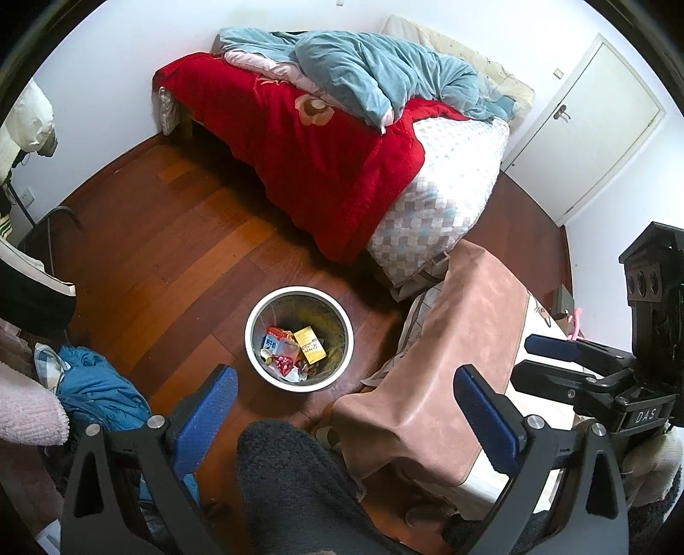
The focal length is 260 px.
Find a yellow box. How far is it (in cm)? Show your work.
Pixel: (309, 339)
Opposite edges: (301, 329), (318, 360)
Size in the image = √((318 − 301)² + (360 − 329)²) = 35 px
Actual size ≈ 9.7 cm
Distance = focal length × actual size ÷ size in the image = 260 × 9.7 ÷ 35 = 72.1 cm
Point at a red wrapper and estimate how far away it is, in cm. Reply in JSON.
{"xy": [282, 365], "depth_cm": 64.4}
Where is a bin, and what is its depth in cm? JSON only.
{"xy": [340, 314], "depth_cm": 59.3}
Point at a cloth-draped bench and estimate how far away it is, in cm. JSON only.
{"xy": [466, 341], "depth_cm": 46.7}
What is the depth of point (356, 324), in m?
0.88
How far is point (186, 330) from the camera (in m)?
0.70
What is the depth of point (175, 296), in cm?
73.6
